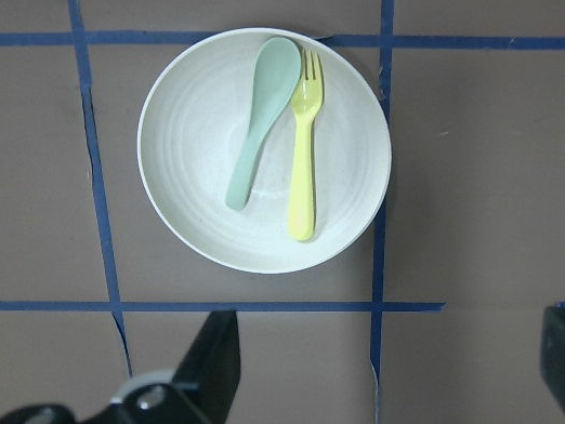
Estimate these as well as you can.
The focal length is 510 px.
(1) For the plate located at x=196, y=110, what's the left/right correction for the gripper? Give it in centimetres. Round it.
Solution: left by 14
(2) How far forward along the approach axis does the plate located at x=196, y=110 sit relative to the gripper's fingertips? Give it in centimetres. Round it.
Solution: 26
